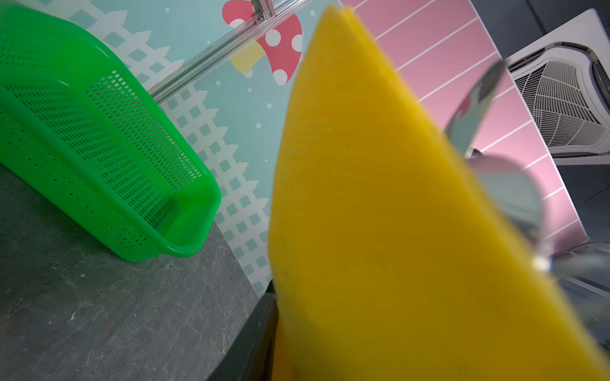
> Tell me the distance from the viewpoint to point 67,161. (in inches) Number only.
9
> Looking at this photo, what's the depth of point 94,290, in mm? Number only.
280
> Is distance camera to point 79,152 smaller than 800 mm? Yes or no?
Yes.
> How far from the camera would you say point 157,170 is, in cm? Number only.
48
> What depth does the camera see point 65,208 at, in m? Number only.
0.28
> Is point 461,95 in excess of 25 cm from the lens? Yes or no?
Yes.
